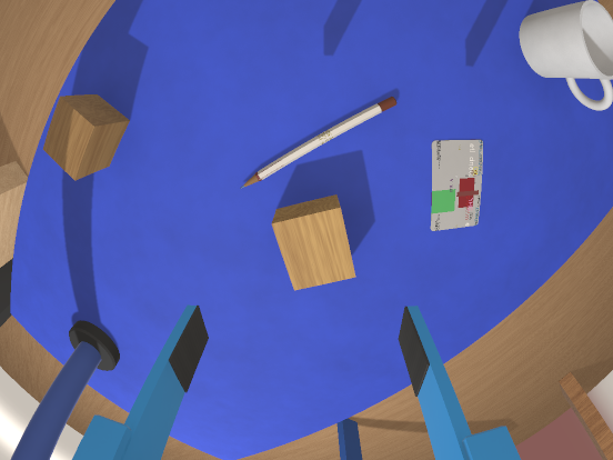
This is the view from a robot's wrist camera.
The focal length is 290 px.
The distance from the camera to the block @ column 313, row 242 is 223 mm.
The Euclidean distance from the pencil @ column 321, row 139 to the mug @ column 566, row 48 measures 225 mm.
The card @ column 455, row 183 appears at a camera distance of 234 mm.
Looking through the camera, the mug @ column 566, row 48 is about 123 mm away.
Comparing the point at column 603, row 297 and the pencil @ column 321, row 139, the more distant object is the point at column 603, row 297.
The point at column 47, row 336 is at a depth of 344 mm.
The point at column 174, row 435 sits 445 mm from the camera.
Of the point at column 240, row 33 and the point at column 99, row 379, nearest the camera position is the point at column 240, row 33.
